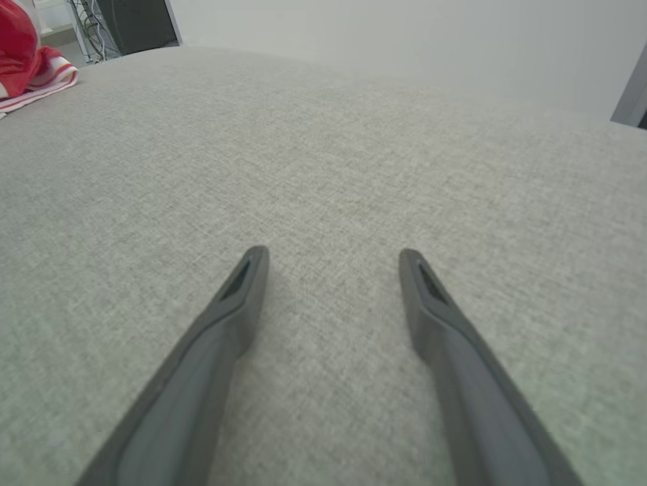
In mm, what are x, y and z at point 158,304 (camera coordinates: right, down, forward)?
(-52, 19, 106)

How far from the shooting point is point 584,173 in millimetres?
140

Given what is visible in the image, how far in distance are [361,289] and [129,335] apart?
0.070 m

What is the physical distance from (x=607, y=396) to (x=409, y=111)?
6.77 inches

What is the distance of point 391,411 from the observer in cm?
7.6

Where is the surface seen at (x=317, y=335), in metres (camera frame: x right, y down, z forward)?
(-0.002, 0.026, 0.092)

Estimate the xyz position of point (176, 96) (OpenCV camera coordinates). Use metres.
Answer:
(-0.111, -0.111, 0.251)

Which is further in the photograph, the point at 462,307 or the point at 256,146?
the point at 256,146

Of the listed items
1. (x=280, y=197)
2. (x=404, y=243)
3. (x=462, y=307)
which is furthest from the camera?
(x=280, y=197)

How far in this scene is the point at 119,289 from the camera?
0.112 metres

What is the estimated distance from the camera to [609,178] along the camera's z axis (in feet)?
0.447

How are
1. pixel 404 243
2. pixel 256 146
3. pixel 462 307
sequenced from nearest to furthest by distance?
1. pixel 462 307
2. pixel 404 243
3. pixel 256 146

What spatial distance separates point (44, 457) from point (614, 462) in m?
0.128

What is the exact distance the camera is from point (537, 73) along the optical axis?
16.94 inches

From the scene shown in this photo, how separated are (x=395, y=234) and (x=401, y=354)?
4.7 cm

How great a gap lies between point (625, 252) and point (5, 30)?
436 mm

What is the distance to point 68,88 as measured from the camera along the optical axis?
299 millimetres

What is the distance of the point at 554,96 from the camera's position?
1.413ft

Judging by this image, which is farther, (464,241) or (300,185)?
(300,185)

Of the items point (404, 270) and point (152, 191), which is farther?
point (152, 191)

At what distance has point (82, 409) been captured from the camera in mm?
85

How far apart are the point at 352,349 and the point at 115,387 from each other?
6.3cm

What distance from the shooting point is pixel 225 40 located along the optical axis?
79.0 centimetres
